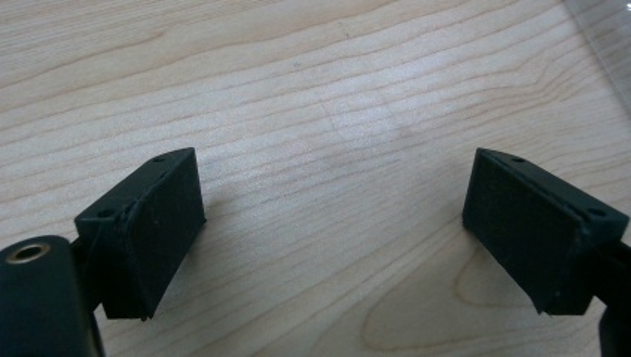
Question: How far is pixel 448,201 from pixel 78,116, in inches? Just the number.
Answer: 5.1

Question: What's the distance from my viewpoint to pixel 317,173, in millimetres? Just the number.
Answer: 106

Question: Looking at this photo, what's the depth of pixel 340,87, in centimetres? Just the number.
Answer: 12.0

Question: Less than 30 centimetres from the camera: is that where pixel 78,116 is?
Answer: yes

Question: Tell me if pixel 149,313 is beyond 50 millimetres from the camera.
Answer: yes

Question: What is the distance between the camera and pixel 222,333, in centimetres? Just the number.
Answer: 8.7

